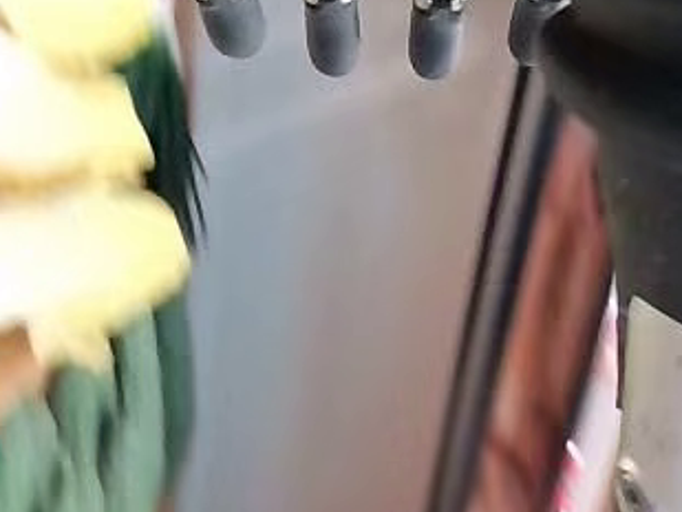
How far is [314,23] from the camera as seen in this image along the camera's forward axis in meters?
0.193

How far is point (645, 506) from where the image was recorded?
0.298 feet

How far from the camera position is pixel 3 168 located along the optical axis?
0.417 meters

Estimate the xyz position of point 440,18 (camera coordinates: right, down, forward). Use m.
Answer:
(0.028, -0.067, 0.185)

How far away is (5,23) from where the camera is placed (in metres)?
0.398

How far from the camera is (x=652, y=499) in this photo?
0.291ft

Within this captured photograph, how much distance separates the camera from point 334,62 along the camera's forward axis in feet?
0.673

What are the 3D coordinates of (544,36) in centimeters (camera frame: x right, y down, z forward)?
(2.3, -2.5, 7.2)

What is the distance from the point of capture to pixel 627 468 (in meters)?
0.091

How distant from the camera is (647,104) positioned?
0.194 ft

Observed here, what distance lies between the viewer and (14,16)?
39.7 cm

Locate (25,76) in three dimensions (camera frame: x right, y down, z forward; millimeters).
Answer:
(-184, -106, 410)
